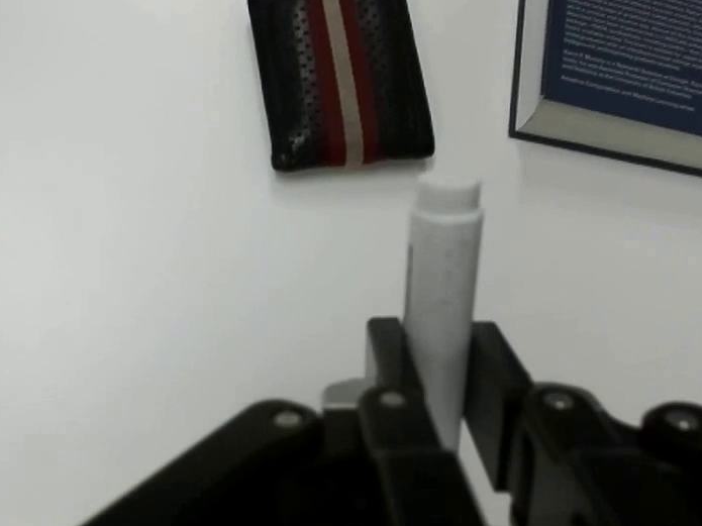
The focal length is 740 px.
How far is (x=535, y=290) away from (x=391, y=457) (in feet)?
1.103

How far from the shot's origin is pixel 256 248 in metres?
0.395

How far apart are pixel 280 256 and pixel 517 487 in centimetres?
27.6

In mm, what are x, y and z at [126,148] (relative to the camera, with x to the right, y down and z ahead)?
(-121, -61, 393)

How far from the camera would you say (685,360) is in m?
0.435

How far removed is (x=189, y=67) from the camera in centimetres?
41.2

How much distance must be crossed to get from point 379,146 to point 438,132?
0.177ft

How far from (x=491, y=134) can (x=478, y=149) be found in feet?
0.043

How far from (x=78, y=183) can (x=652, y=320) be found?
329 millimetres

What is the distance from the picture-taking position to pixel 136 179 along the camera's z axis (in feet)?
1.279

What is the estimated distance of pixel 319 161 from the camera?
39.6 cm

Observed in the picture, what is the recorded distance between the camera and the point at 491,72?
455 mm

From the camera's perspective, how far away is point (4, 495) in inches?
13.27

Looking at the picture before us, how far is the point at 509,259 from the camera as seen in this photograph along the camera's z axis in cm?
42.6

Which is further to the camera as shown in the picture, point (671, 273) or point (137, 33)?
point (671, 273)

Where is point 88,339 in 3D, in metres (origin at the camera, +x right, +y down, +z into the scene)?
(-0.132, 0.039, 0.363)

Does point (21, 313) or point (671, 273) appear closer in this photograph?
point (21, 313)

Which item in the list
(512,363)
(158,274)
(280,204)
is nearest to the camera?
(512,363)

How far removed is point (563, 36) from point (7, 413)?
0.349 metres

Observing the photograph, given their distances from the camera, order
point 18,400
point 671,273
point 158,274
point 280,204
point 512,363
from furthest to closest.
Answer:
1. point 671,273
2. point 280,204
3. point 158,274
4. point 18,400
5. point 512,363

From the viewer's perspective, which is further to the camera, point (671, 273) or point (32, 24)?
point (671, 273)

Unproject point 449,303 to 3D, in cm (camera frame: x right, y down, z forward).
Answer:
(2.0, 0.9, 15.6)

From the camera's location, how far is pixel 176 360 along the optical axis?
37.1 cm
